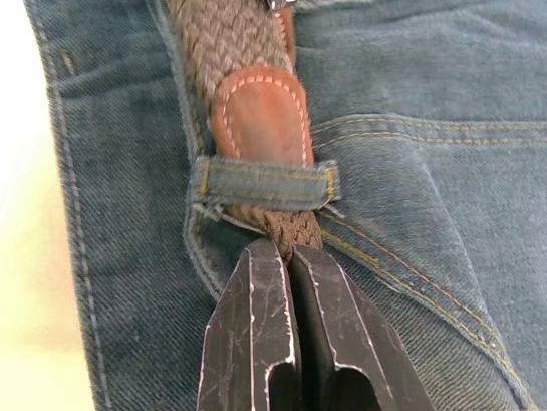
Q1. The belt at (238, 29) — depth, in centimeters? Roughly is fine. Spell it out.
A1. eleven centimetres

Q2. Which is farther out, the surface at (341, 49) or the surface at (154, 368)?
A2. the surface at (341, 49)

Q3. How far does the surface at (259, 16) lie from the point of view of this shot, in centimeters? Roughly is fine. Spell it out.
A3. eleven centimetres

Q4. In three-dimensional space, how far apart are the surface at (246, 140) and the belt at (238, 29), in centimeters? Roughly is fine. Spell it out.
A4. three centimetres

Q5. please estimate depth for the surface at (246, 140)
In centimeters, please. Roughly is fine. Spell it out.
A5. ten centimetres

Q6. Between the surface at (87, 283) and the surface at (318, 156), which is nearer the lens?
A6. the surface at (87, 283)

